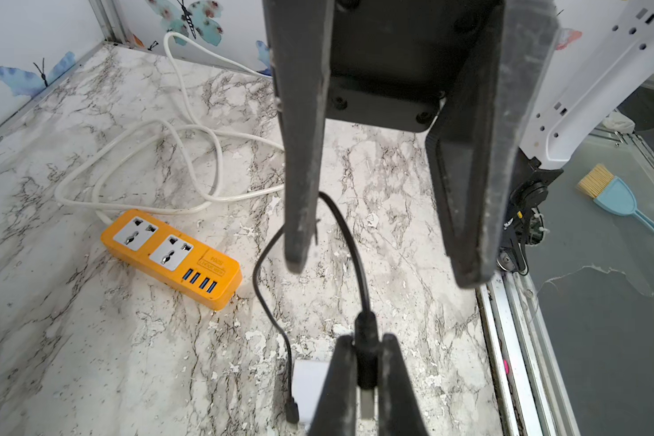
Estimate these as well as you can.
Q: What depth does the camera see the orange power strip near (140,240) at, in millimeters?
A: 348
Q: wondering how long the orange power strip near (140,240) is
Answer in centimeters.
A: 16.5
